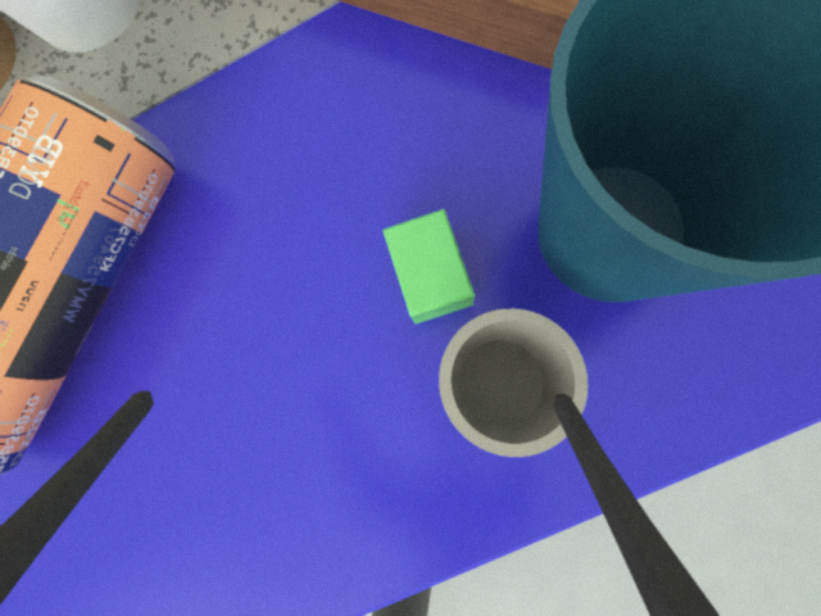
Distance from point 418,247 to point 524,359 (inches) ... 2.2
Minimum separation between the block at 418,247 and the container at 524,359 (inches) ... 0.4
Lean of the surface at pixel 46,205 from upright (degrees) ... 49
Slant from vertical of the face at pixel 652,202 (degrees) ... 90
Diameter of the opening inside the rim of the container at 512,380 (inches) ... 1.4
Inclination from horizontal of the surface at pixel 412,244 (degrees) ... 0
